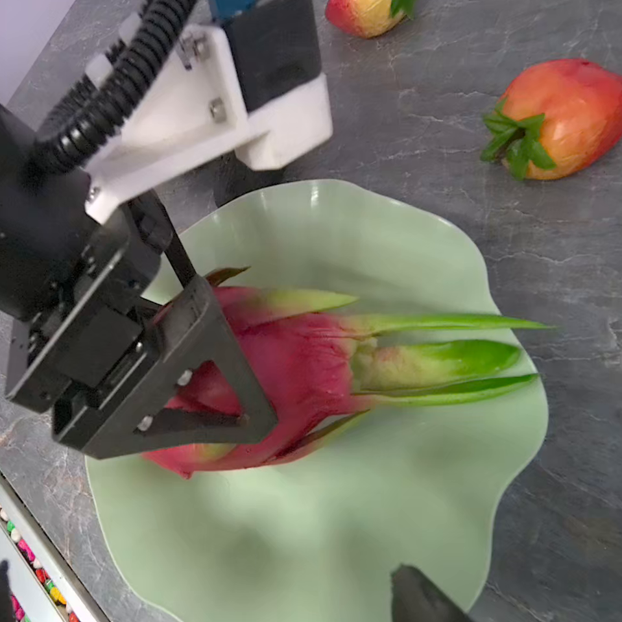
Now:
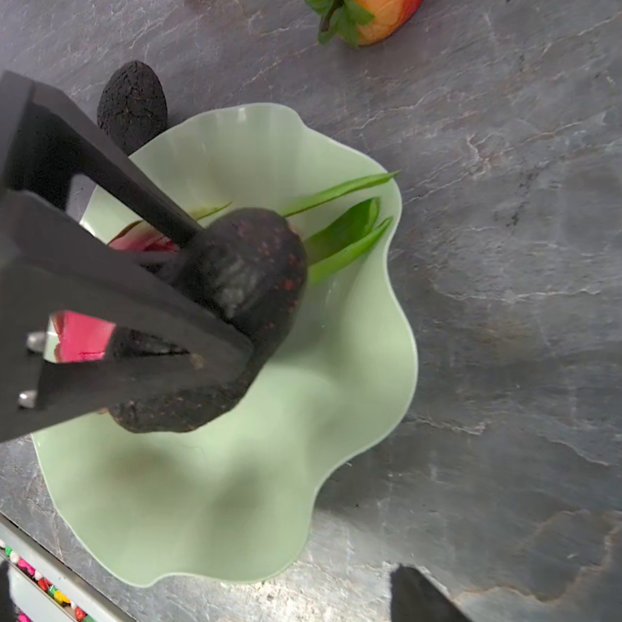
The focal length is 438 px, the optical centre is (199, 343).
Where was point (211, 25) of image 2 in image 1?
[357, 80]
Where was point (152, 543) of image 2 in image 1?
[193, 613]
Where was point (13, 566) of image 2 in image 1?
[13, 546]
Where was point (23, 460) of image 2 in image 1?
[47, 444]
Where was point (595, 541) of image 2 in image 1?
out of view
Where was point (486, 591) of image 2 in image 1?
out of view
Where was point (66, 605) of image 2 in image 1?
[61, 605]
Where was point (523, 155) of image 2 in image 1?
out of view
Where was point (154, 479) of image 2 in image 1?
[196, 535]
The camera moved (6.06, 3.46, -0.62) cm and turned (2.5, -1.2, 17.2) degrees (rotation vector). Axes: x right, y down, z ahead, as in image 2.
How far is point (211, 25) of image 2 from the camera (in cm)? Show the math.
Match in image 1: (357, 80)
Lens distortion: small, but non-square pixels can throw off triangulation
Depth ≈ 35.5 cm
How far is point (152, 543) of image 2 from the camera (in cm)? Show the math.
Match in image 1: (193, 613)
Lens distortion: small, but non-square pixels can throw off triangulation
Depth ≈ 20.9 cm
